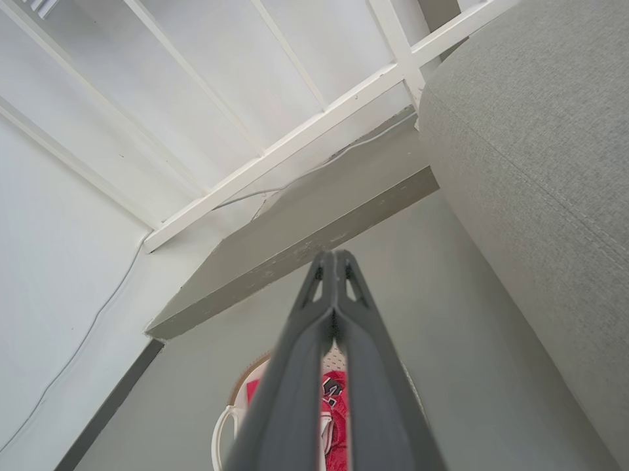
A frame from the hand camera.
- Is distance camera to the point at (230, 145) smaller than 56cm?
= no
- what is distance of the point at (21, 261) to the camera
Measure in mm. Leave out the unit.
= 782
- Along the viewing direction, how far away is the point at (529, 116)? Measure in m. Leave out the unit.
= 0.251
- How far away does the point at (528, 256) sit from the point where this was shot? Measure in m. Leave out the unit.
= 0.240
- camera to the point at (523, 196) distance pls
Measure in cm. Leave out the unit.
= 23.8
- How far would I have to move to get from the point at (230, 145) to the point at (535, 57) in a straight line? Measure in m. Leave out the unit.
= 0.892
